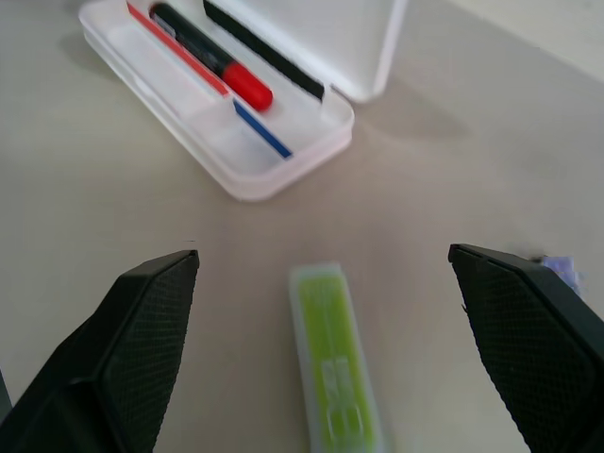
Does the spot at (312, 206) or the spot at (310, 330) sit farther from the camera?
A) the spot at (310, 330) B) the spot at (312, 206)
B)
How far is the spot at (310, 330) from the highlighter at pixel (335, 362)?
1.7 centimetres
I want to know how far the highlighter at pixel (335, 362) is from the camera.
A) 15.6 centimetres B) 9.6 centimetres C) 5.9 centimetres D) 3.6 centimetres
A)
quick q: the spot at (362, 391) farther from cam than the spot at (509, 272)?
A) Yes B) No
A)
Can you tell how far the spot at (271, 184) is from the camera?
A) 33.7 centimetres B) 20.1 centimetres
B)
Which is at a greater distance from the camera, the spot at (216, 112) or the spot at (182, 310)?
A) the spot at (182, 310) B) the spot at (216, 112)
B)
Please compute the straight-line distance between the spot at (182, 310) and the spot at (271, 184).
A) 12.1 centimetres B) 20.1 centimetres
A)
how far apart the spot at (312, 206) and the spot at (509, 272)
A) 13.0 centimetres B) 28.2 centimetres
A)
